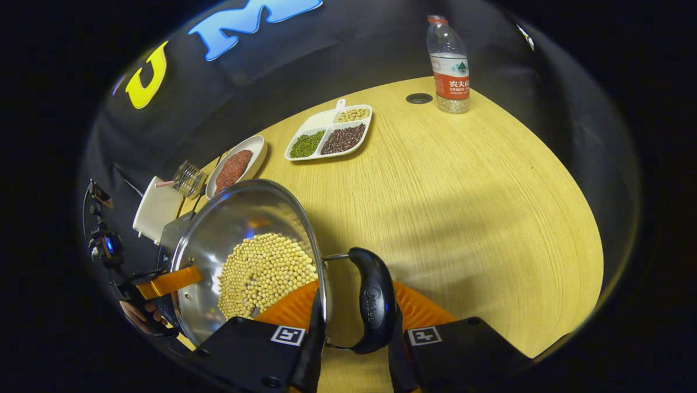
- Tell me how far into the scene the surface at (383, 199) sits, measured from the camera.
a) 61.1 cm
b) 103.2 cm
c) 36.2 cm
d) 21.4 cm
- d) 21.4 cm
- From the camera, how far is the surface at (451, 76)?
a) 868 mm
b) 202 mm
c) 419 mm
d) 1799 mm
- b) 202 mm
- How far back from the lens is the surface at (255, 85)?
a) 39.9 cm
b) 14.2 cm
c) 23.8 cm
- a) 39.9 cm
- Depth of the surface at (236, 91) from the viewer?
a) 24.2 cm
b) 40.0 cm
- b) 40.0 cm
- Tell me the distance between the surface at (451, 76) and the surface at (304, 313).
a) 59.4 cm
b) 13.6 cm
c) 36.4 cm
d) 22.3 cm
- c) 36.4 cm
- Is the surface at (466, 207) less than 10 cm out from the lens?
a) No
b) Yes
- a) No
